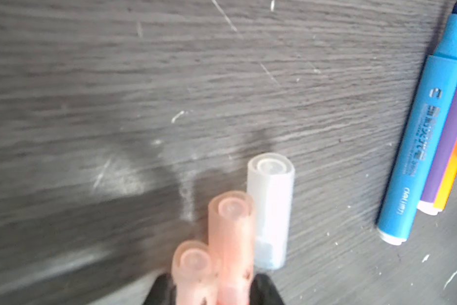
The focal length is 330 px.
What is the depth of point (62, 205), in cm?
8.0
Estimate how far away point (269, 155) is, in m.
0.115
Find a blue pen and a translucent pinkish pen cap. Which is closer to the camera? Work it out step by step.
Blue pen: at (444, 63), depth ≈ 15.8 cm
Translucent pinkish pen cap: at (232, 214), depth ≈ 10.3 cm
Depths: 10.3 < 15.8
Answer: translucent pinkish pen cap
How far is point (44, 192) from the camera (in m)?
0.077
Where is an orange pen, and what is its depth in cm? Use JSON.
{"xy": [431, 208], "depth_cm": 19.8}
